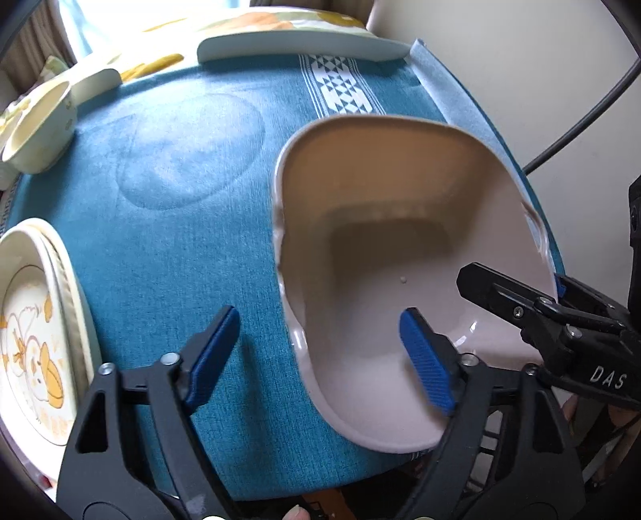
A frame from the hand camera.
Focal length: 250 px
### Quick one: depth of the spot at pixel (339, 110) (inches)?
7.8 inches

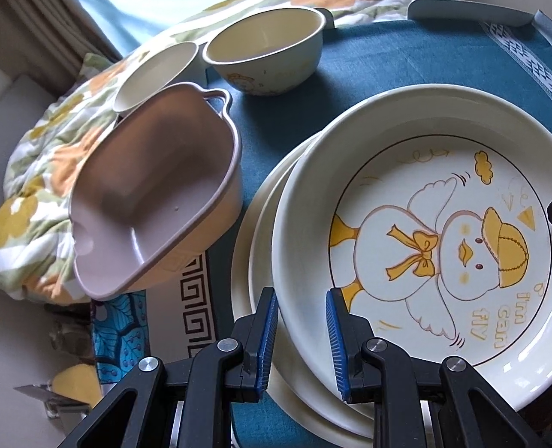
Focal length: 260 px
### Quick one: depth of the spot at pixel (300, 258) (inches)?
5.0 inches

